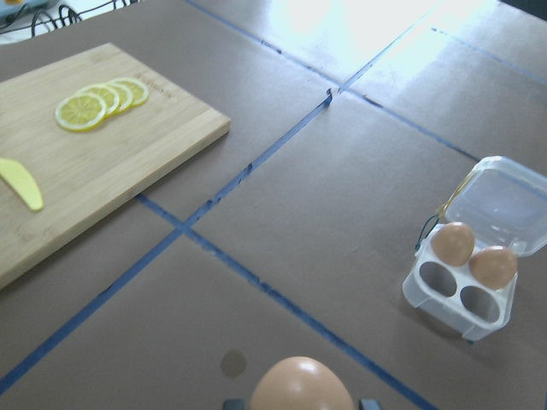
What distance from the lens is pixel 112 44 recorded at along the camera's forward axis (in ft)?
1.978

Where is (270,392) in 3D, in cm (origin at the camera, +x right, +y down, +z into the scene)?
(-0.1, 7.1, 15.3)

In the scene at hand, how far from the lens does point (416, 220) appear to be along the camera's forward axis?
1.663ft

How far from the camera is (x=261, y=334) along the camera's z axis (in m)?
0.371

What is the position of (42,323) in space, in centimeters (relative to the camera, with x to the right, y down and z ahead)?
(-19.9, 10.0, 34.0)

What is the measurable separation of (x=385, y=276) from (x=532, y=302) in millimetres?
177

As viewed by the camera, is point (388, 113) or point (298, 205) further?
point (388, 113)

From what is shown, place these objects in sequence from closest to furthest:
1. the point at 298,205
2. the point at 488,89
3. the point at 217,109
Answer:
the point at 298,205 < the point at 217,109 < the point at 488,89

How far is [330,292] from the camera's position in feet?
1.357

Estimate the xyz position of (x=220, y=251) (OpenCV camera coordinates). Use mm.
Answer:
(-57, 47, 421)

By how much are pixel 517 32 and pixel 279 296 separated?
103.6 centimetres

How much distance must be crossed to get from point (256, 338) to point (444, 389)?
180 millimetres

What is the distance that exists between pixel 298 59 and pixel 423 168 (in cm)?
30.5

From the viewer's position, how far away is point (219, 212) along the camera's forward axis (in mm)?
455

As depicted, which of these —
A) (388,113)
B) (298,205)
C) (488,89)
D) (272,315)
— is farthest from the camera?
(488,89)

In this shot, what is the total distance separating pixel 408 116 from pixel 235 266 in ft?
1.375

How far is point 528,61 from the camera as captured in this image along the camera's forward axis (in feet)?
2.983

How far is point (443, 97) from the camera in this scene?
723 mm

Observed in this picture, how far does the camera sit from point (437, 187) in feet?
1.829

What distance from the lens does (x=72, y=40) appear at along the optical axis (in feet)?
2.033

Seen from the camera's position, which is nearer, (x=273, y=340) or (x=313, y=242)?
(x=273, y=340)

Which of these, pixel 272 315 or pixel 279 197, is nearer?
pixel 272 315

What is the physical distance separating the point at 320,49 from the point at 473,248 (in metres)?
0.492
